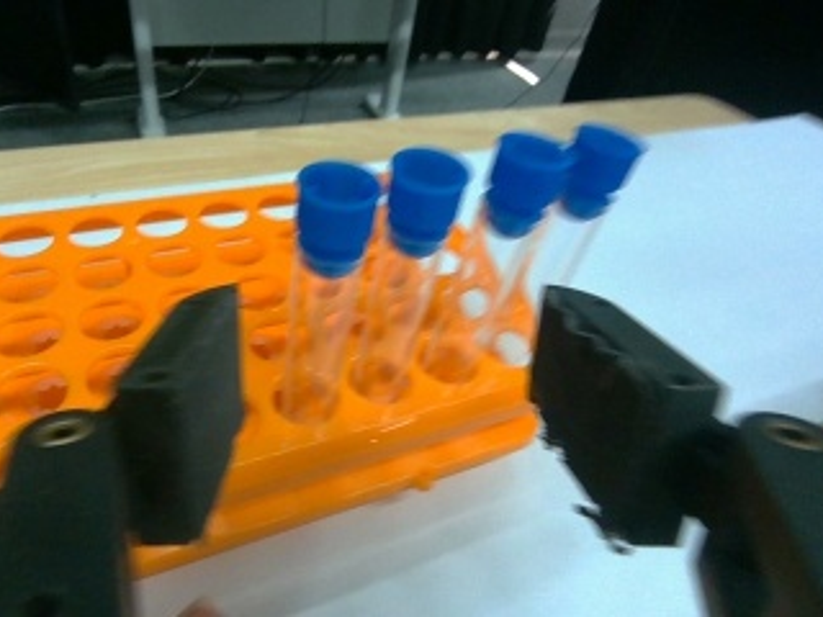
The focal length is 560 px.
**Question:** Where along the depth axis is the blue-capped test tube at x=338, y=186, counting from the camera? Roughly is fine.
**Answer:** Approximately 11 centimetres.

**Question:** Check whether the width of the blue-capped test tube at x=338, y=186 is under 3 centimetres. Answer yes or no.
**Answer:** Yes.

